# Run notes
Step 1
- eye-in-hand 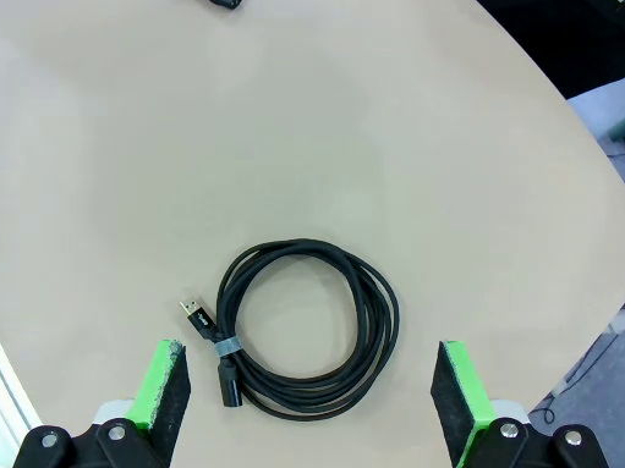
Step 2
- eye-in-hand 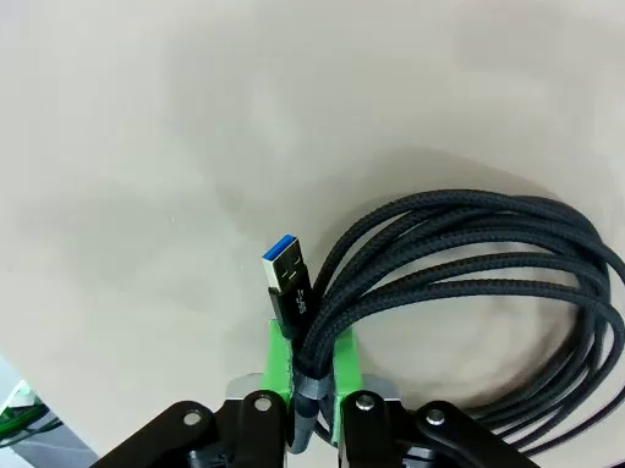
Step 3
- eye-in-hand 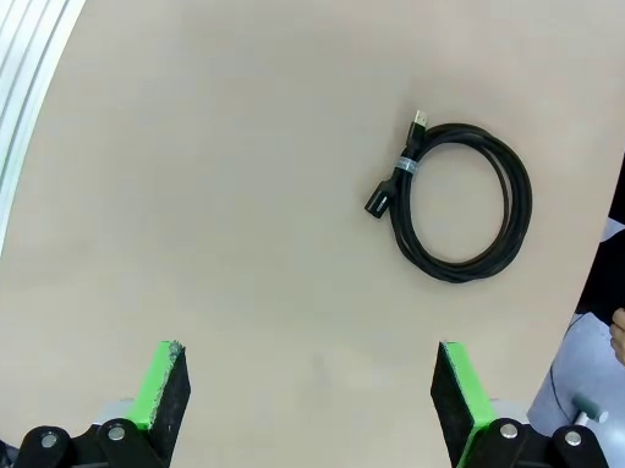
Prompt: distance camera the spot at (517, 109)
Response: approx. 40.4 centimeters

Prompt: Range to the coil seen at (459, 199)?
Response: approx. 40.7 centimeters

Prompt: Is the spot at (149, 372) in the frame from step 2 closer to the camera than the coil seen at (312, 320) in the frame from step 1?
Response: yes

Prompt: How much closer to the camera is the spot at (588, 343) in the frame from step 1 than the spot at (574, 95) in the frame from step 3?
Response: 5.7 centimeters

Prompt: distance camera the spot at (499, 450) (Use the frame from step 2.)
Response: approx. 8.7 centimeters

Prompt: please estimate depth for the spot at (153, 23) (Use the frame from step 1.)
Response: approx. 39.4 centimeters

